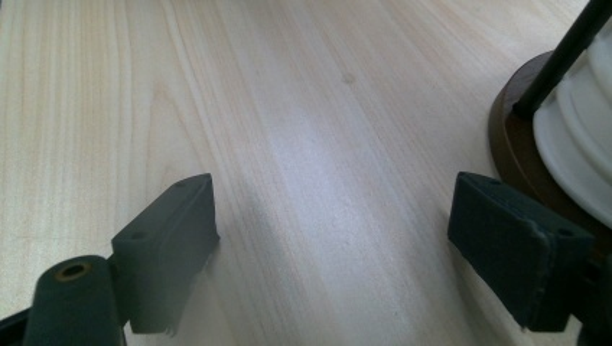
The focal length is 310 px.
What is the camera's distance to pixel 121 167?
0.12 meters

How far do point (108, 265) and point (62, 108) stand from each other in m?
0.10

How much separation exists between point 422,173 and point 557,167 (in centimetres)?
3.9

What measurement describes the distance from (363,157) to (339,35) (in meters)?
0.07

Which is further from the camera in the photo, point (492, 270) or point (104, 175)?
point (104, 175)

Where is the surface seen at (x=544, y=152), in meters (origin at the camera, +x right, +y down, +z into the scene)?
(0.076, -0.006, 0.099)

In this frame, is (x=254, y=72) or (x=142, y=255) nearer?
(x=142, y=255)

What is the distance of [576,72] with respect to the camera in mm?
91

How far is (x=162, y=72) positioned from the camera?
5.53 inches

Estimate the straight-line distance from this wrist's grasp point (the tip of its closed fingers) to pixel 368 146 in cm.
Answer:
2.4

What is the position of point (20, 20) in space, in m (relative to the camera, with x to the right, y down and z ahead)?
(-0.146, -0.078, 0.161)

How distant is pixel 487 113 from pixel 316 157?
0.237 ft

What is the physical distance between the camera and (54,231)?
4.12 inches

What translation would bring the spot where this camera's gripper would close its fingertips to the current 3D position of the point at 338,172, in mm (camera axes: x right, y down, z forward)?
(3, -7, 2)

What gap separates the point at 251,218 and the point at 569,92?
0.10m

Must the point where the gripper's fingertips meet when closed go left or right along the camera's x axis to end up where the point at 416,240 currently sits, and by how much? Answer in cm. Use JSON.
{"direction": "right", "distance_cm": 2.7}

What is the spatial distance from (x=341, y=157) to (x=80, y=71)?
125mm

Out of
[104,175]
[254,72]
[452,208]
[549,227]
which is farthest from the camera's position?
[254,72]

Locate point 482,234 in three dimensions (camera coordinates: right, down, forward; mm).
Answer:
(42, 15, 74)

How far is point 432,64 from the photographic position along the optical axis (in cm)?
14.1

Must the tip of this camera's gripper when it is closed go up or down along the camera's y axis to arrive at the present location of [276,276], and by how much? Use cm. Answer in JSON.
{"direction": "down", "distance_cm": 2.5}

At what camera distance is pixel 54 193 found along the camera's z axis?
111 mm

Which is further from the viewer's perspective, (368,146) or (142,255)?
(368,146)

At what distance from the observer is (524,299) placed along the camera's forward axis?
0.06 meters

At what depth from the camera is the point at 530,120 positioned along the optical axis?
0.11 metres

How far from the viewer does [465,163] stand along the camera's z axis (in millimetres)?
115

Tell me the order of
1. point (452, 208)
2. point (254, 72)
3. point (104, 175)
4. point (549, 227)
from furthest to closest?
1. point (254, 72)
2. point (104, 175)
3. point (452, 208)
4. point (549, 227)
